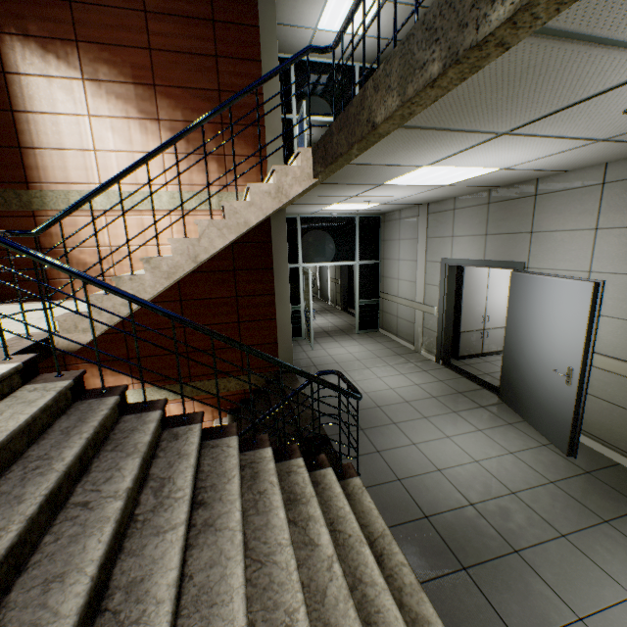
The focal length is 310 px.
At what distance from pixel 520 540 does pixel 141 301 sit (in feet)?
12.3

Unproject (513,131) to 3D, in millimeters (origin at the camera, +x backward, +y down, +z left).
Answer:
(-2326, -1348, -1487)

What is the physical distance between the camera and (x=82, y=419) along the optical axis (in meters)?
2.14

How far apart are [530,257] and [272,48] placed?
5.35 m

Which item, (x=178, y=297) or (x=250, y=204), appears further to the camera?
(x=178, y=297)

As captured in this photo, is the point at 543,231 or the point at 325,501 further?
the point at 543,231

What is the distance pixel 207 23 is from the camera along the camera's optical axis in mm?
5055

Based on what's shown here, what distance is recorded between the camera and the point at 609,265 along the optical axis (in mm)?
3490

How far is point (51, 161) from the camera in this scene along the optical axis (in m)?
4.89

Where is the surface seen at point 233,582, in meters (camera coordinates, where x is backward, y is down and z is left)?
(-1.57, 1.35, 0.40)

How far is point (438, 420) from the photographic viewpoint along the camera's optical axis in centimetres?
450

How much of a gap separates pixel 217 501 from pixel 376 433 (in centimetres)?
266

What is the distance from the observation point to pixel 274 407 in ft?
12.6

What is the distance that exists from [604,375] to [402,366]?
3.28 m

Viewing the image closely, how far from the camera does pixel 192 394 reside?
242 inches

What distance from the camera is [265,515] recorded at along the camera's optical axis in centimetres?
216

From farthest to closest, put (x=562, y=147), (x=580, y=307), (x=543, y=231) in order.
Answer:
(x=543, y=231), (x=580, y=307), (x=562, y=147)

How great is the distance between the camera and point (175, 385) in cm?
602

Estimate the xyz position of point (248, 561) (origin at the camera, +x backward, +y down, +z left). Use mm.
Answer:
(-1851, 1466, 385)

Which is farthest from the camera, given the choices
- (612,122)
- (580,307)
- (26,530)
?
(580,307)

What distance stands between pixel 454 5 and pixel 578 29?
48 cm

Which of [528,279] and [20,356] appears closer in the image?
[20,356]

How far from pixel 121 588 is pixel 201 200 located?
5.34 metres
